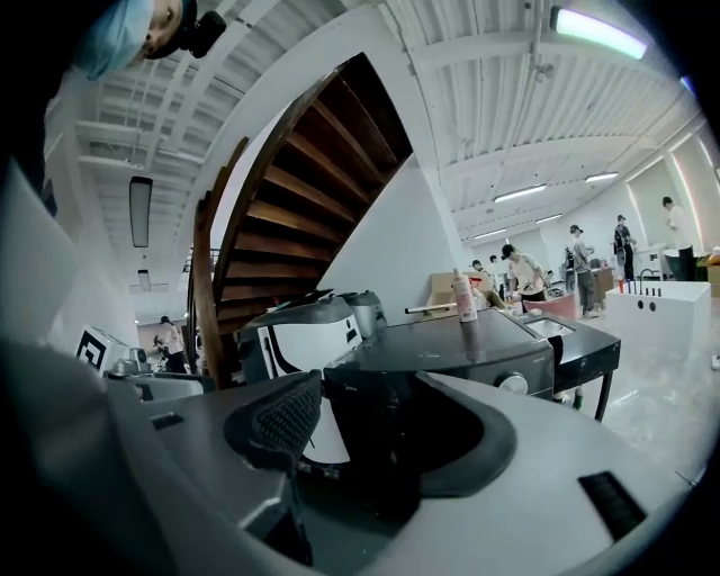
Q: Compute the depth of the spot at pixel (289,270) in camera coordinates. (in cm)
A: 176 centimetres.
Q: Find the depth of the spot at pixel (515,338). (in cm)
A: 33 centimetres.
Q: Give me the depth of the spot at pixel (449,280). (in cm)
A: 153 centimetres.
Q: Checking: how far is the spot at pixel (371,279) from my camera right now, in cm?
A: 195 centimetres.
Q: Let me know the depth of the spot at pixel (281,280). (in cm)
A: 188 centimetres.
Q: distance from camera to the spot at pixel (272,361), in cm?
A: 74 centimetres.
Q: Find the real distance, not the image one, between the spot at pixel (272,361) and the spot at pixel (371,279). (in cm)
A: 140 centimetres.
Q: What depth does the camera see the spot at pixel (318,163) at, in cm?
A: 111 centimetres.
